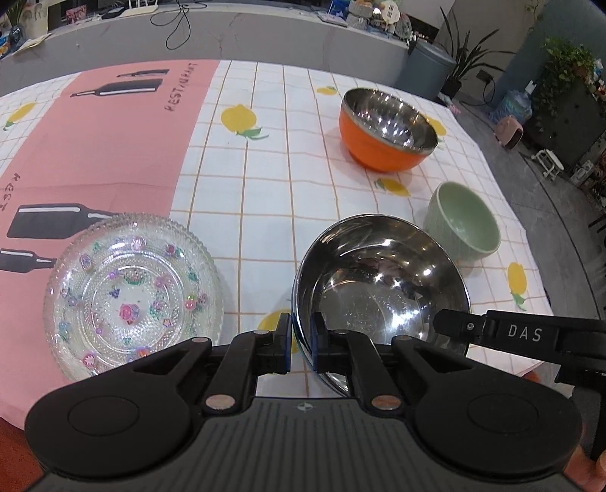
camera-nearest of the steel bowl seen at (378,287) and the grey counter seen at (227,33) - the steel bowl
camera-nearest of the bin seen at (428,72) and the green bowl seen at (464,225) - the green bowl
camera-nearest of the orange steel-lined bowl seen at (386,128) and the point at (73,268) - the point at (73,268)
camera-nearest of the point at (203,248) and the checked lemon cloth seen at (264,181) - the point at (203,248)
